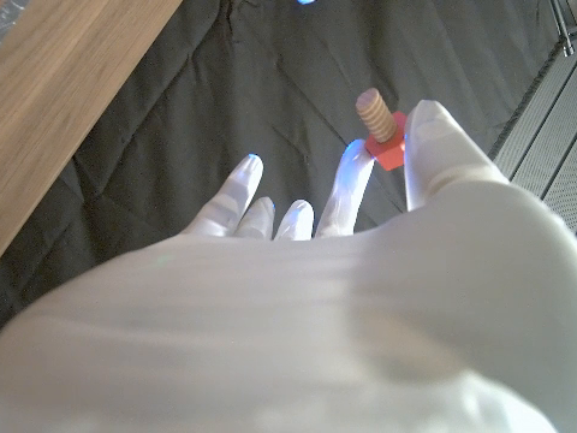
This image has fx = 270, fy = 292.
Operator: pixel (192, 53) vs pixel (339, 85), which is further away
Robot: pixel (339, 85)
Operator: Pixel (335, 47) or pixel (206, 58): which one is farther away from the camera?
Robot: pixel (335, 47)
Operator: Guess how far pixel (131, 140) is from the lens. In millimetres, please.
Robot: 482
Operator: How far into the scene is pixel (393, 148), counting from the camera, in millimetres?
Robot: 123
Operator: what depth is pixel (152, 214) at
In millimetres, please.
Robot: 513
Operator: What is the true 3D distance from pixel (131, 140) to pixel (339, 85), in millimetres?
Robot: 423
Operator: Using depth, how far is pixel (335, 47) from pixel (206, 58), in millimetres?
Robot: 269
